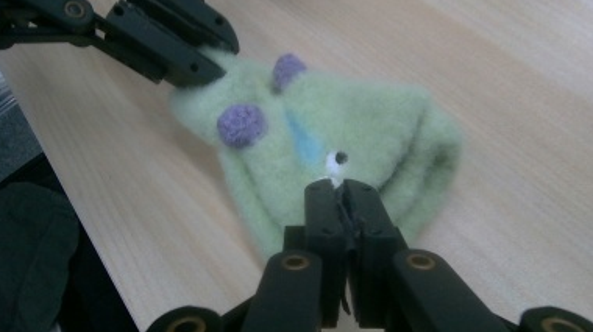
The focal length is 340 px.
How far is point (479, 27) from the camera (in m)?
0.155
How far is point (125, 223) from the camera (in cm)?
15.2
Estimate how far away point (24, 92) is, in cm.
19.4
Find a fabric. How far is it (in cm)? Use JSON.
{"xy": [301, 125], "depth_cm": 11.4}
